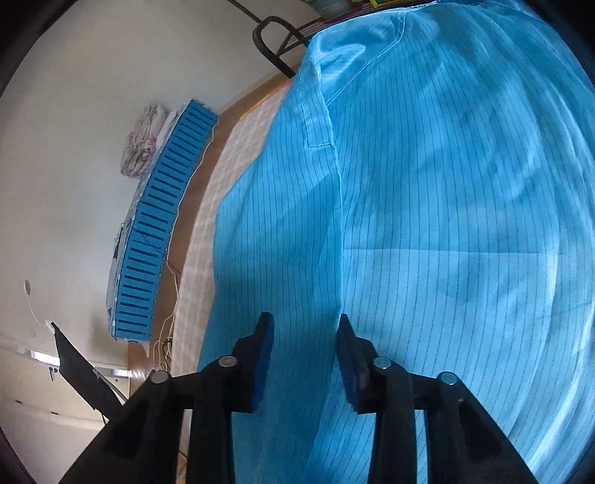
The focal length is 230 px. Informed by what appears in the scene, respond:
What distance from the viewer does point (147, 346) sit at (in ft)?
4.318

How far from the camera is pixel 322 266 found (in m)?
0.138

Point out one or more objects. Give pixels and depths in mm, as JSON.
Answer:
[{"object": "blue garment", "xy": [446, 223], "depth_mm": 95}]

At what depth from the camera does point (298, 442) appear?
11.3 centimetres

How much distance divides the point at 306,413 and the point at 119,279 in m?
1.536

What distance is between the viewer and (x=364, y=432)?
3.66 inches

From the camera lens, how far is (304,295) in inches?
5.51

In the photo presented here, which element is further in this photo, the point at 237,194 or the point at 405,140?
the point at 237,194

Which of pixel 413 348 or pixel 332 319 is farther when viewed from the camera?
pixel 332 319

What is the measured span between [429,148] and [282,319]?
0.464 feet

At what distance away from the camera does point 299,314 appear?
13.8 cm

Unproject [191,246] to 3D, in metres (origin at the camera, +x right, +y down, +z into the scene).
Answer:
(-0.183, -0.022, 0.355)

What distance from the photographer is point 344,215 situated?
0.141 m

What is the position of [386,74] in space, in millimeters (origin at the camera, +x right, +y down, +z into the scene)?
(76, -162, 142)

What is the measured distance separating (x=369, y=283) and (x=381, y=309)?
1.6cm

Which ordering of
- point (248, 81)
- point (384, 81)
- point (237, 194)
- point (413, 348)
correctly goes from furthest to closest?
point (248, 81), point (237, 194), point (384, 81), point (413, 348)

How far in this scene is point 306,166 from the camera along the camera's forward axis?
0.164 metres

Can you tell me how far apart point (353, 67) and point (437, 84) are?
0.101 meters
